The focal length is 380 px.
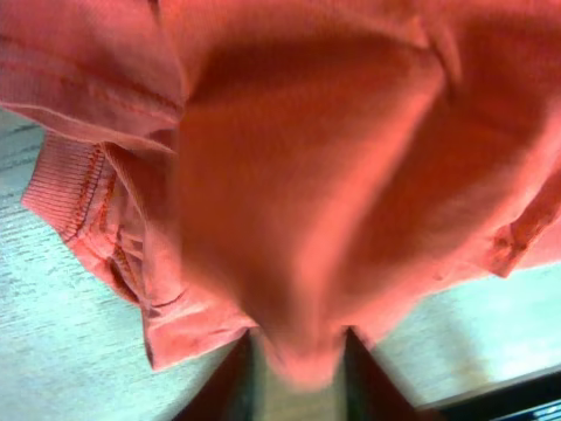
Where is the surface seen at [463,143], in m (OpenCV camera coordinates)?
(0.064, -0.023, 0.128)

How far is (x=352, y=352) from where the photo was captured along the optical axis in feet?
0.263

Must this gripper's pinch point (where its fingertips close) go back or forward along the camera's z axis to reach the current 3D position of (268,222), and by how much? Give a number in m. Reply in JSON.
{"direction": "forward", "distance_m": 0.029}

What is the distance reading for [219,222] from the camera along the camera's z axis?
0.126 metres

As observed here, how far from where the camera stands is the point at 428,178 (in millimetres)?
133

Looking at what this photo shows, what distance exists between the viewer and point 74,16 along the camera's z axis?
9.7 centimetres

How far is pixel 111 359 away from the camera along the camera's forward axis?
0.692 ft

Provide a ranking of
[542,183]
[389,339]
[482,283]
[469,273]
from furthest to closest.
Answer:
[389,339] > [482,283] > [469,273] > [542,183]

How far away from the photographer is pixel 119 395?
235mm

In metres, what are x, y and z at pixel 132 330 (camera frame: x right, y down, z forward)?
(-0.075, 0.061, 0.198)

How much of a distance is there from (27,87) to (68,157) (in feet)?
0.104

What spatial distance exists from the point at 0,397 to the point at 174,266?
163 mm

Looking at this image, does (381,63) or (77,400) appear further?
(77,400)

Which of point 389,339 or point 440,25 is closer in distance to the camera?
point 440,25

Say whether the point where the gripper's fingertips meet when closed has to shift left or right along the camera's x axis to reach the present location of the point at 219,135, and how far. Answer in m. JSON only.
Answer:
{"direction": "left", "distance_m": 0.023}

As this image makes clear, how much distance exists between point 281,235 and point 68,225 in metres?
0.072

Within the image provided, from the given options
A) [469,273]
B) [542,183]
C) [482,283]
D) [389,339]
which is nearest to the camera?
[542,183]

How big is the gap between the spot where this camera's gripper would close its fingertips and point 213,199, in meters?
0.054

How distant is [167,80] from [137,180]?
35 millimetres

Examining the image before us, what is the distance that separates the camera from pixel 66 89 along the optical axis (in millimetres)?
103

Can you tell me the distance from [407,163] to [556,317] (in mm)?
237

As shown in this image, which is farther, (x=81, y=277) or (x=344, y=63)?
(x=81, y=277)

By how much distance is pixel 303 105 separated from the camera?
0.373 feet

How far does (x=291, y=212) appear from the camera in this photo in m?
0.123

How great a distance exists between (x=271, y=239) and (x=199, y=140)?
0.039 m

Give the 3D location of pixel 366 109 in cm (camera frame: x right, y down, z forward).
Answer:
(2.7, -3.1, 11.5)

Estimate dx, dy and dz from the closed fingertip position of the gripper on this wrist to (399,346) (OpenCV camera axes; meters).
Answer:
(0.077, 0.060, 0.162)
